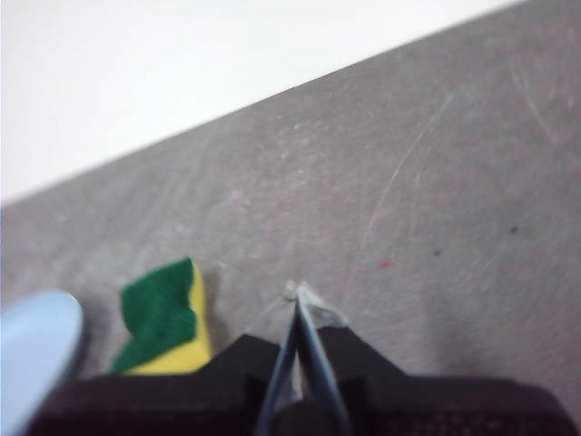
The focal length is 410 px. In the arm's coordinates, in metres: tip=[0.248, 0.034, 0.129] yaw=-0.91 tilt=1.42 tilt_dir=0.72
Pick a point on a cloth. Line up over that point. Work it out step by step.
Cloth: at (164, 319)
Going straight down, the gripper lands: below the picture
Error right in the picture ≈ -0.139 m
Error up in the picture ≈ 0.122 m
Picture right, in the arm's axes = (cos(yaw), sin(yaw)) = (cos(-0.91), sin(-0.91)) = (0.614, -0.790)
Picture up, in the arm's axes = (-sin(yaw), cos(yaw)) = (0.790, 0.614)
Move = error right × picture right + error up × picture up = -0.139 × (0.614, -0.790) + 0.122 × (0.790, 0.614) = (0.011, 0.185) m
Goal = tip + move = (0.248, 0.034) + (0.011, 0.185) = (0.259, 0.219) m
Length of the move = √(0.011² + 0.185²) = 0.185 m
Lined up before the move (within 0.02 m)? 0.185 ≥ 0.02, so no
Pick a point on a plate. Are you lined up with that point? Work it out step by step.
Plate: at (31, 349)
Going straight down, the gripper lands: below the picture
Error right in the picture ≈ -0.313 m
Error up in the picture ≈ 0.170 m
Picture right, in the arm's axes = (cos(yaw), sin(yaw)) = (cos(-0.91), sin(-0.91)) = (0.614, -0.790)
Picture up, in the arm's axes = (-sin(yaw), cos(yaw)) = (0.790, 0.614)
Move = error right × picture right + error up × picture up = -0.313 × (0.614, -0.790) + 0.170 × (0.790, 0.614) = (-0.058, 0.352) m
Goal = tip + move = (0.248, 0.034) + (-0.058, 0.352) = (0.190, 0.386) m
Length of the move = √((-0.058)² + 0.352²) = 0.357 m
Lined up (within 0.02 m)? 0.357 ≥ 0.02, so no
